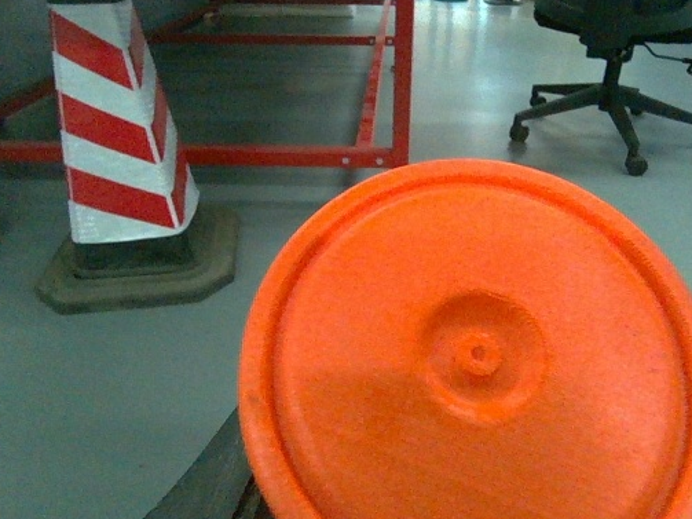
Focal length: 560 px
The round orange disc at (487, 371) is how far from the camera (millimeters)? Format: JSON Answer: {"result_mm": 62}
the camera and the spot at pixel (545, 112) less than 900 millimeters apart? Format: JSON Answer: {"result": false}
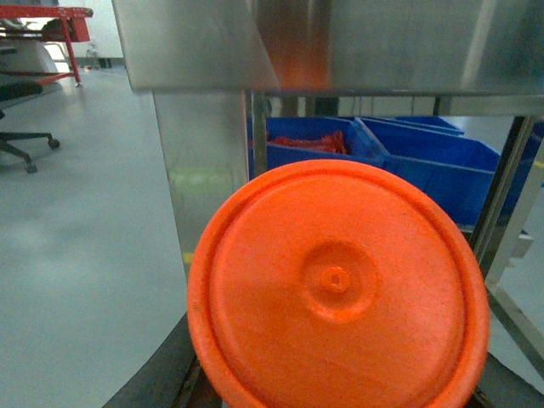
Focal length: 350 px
The orange disc at (339, 286) is how far from the camera (millimeters)? Format: JSON Answer: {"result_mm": 63}
the camera and the spot at pixel (459, 261) less than 80 millimeters apart? Format: JSON Answer: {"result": true}
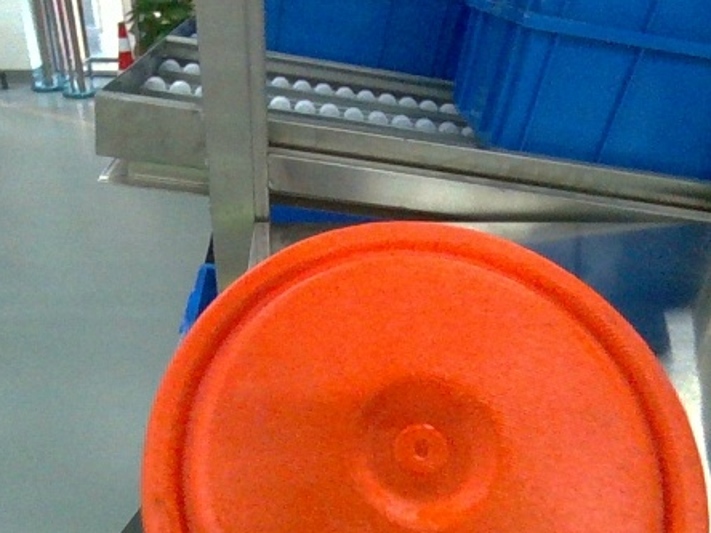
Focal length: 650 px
The spot at pixel (461, 365) is how far from the camera (millimeters)? Format: JSON Answer: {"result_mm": 64}
the camera and the orange round lid-like disc at (429, 468) less than 40 millimeters apart? Format: JSON Answer: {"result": false}
